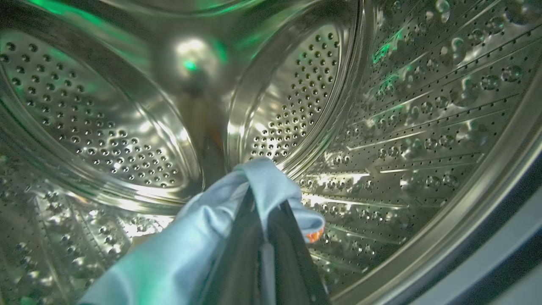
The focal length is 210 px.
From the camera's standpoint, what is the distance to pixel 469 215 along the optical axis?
125mm

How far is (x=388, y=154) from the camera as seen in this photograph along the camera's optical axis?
0.281 metres

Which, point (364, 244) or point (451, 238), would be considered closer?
point (451, 238)

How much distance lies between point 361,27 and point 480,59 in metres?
0.162

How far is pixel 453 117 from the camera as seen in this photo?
21.2cm

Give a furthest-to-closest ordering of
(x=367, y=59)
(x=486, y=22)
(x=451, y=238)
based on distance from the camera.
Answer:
(x=367, y=59) > (x=486, y=22) > (x=451, y=238)

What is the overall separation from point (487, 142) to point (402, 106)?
0.340 ft

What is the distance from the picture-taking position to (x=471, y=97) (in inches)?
7.76

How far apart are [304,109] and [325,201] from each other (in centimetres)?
16.2

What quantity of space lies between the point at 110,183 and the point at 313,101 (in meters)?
0.364

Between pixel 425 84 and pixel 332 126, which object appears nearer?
pixel 425 84

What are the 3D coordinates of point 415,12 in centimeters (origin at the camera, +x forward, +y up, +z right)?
(23.9, 16.2, 17.7)

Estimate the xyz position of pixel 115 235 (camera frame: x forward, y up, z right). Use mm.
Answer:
(282, -124, -215)

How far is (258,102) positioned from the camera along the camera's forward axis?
35.5cm

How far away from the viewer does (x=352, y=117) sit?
13.81 inches

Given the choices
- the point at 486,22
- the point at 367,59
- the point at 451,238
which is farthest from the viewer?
the point at 367,59

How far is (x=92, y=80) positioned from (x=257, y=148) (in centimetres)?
26.1

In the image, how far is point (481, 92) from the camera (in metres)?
0.188

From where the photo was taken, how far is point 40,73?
0.781 feet

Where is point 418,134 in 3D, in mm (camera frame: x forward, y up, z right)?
(247, 15, 182)

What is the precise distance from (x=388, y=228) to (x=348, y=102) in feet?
0.679

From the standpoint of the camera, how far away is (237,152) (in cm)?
36.9

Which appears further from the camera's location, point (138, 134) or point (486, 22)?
point (138, 134)
